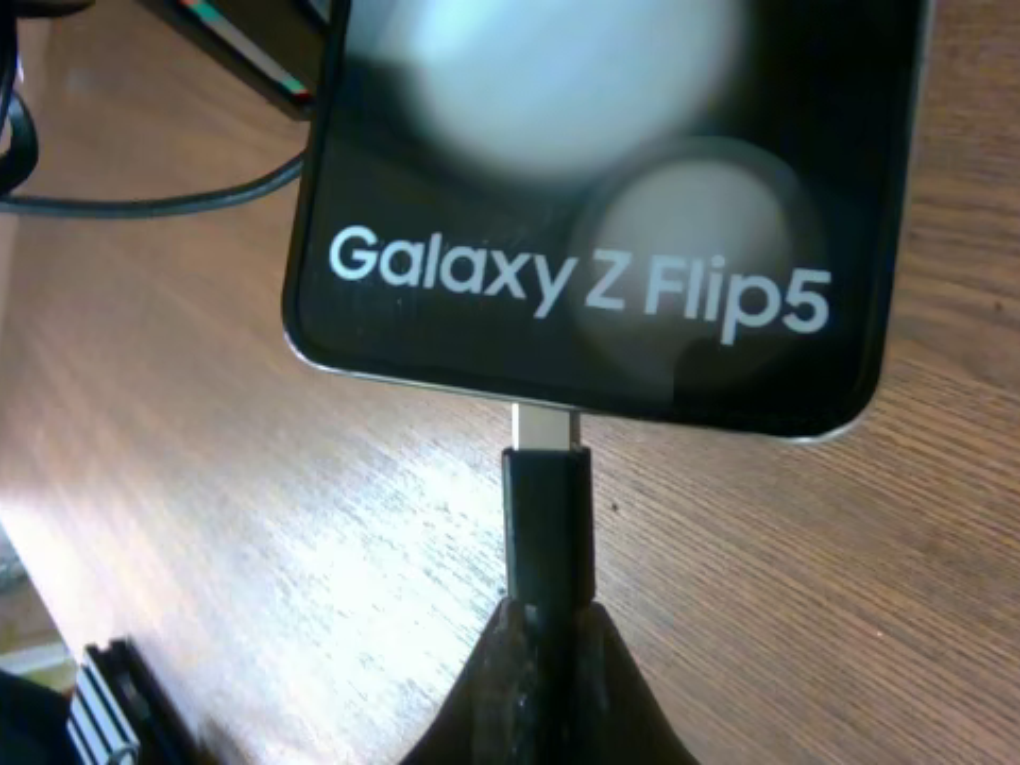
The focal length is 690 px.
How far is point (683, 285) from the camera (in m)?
0.07
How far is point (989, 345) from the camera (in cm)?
15.1
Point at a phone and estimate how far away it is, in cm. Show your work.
Location: (598, 226)
Opposite edges: (312, 146), (899, 225)
Size in pixels = sqrt((899 - 312)^2 + (225 - 146)^2) = 592 px
Actual size ≈ 6.9 cm
Distance = focal length * actual size / size in pixels = 690 * 6.9 / 592 = 8.0 cm
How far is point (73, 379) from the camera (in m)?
0.50
